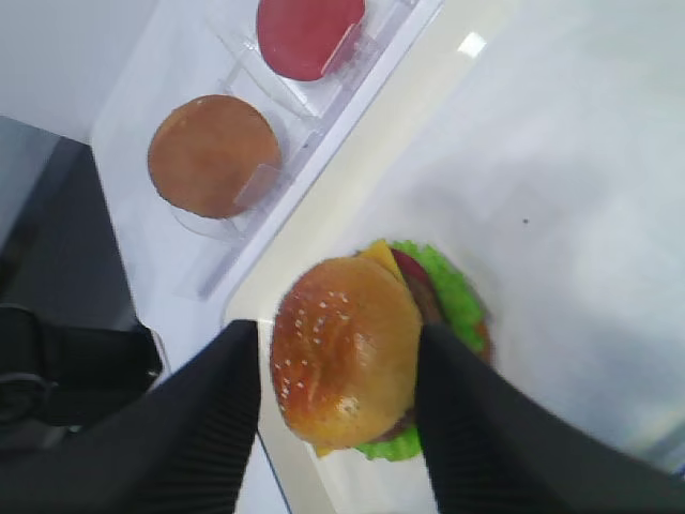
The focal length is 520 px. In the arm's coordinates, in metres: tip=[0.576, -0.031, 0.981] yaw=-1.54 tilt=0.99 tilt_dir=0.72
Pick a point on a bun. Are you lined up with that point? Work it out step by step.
Bun: at (348, 320)
Where the gripper would land, going straight down: (595, 382)
Gap right in the image ≈ -0.074 m
Gap up in the image ≈ 0.026 m
Image right, in the arm's axes = (cos(yaw), sin(yaw)) = (cos(-1.54), sin(-1.54)) = (0.031, -1.000)
Image up, in the arm's axes = (-sin(yaw), cos(yaw)) = (1.000, 0.031)
Move = gap right × image right + gap up × image up = -0.074 × (0.031, -1.000) + 0.026 × (1.000, 0.031) = (0.024, 0.075) m
Goal = tip + move = (0.576, -0.031) + (0.024, 0.075) = (0.600, 0.044) m
Distance to move = √(0.024² + 0.075²) = 0.079 m
Lined up (within 0.02 m)? 0.079 ≥ 0.02, so no
